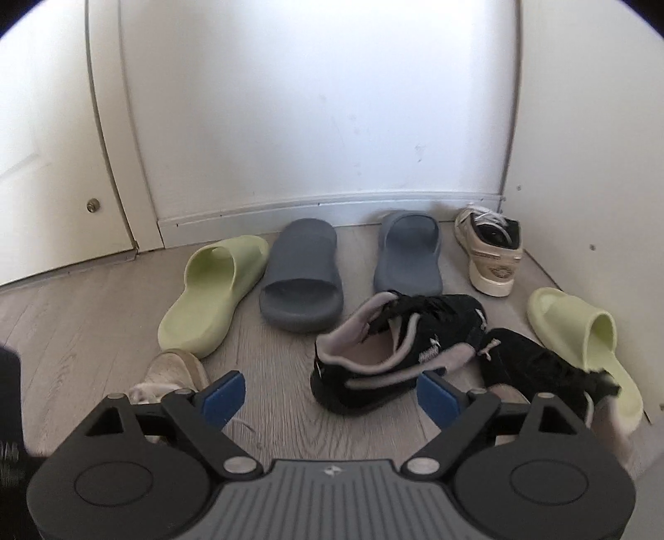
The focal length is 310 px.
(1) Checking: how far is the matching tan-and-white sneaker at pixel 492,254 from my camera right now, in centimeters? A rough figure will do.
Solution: 38 centimeters.
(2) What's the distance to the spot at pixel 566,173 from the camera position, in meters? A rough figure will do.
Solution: Estimated at 0.37 meters.
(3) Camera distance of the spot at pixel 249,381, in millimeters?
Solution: 334 millimeters or so.
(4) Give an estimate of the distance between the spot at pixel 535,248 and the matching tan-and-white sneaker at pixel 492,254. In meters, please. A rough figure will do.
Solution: That's roughly 0.20 meters.
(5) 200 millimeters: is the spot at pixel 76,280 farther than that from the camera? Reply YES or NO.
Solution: YES.
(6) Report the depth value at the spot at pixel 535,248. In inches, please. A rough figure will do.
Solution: Close to 19 inches.
